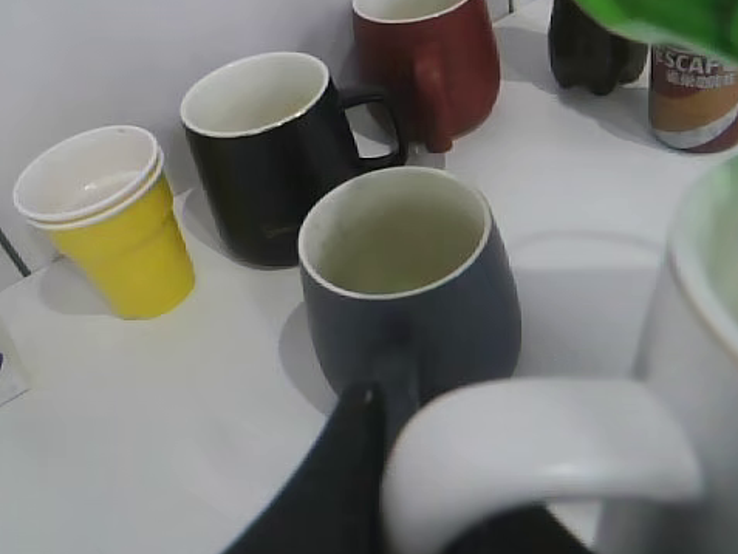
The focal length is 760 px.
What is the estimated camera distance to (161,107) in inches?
18.34

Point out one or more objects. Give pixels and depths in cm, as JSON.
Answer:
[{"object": "black mug", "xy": [268, 149], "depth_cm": 37.5}, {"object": "red mug", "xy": [430, 48], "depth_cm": 42.9}, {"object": "yellow paper cup", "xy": [110, 217], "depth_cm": 35.9}]

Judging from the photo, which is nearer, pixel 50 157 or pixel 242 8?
pixel 50 157

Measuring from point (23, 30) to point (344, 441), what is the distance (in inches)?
14.98

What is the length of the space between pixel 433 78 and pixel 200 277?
17.5 centimetres

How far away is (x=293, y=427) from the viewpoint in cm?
34.3

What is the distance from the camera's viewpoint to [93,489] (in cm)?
34.3

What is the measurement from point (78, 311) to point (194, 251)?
0.071 metres

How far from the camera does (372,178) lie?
1.072ft

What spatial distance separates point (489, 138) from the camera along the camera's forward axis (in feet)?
1.557

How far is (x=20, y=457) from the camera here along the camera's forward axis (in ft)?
1.196

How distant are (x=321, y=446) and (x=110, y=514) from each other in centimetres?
26.7

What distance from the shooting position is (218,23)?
1.507 feet

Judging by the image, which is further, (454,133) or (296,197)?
(454,133)

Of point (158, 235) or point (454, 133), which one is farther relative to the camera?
point (454, 133)

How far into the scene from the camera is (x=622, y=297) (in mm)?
361

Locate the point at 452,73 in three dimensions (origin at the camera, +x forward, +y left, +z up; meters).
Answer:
(0.442, -0.049, 0.120)

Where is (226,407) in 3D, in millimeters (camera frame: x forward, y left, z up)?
(361, 66, -61)
